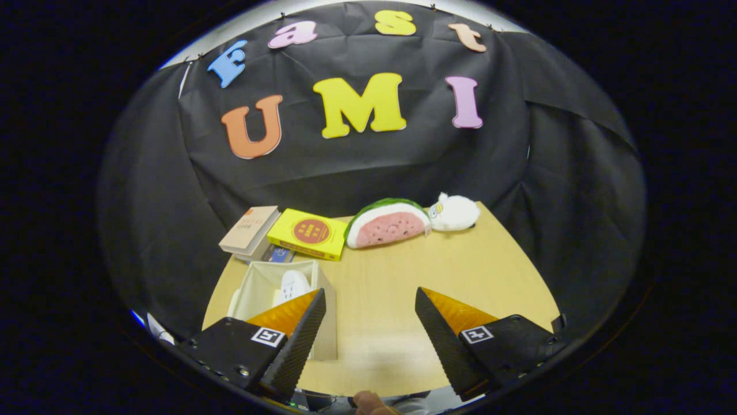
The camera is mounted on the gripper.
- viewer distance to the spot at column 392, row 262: 0.562 m
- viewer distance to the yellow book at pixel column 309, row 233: 0.608 m
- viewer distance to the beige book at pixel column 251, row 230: 0.571 m
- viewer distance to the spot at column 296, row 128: 0.643 m
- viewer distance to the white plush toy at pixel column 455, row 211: 0.589 m
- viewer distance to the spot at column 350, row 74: 0.523 m
